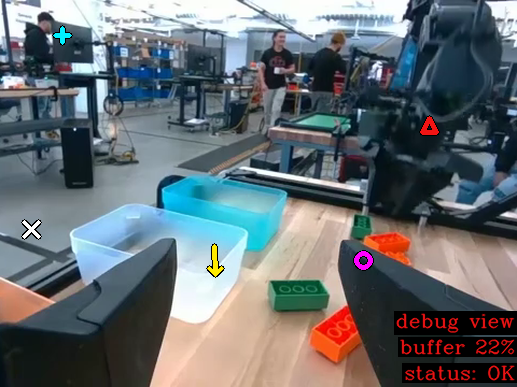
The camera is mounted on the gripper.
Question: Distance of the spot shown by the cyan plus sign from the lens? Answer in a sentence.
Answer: The distance between the lens and the spot shown by the cyan plus sign is 113.2 in.

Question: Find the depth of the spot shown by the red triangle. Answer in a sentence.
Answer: Along the camera's viewing axis, the spot shown by the red triangle is 20.8 in out.

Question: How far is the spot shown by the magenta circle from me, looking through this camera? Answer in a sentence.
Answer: The spot shown by the magenta circle has a depth from the camera of 3.8 in.

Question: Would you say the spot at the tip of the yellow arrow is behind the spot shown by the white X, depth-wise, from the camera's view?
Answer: no

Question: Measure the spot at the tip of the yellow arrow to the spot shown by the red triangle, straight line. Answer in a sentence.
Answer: The Euclidean distance from the spot at the tip of the yellow arrow to the spot shown by the red triangle measures 15.4 in.

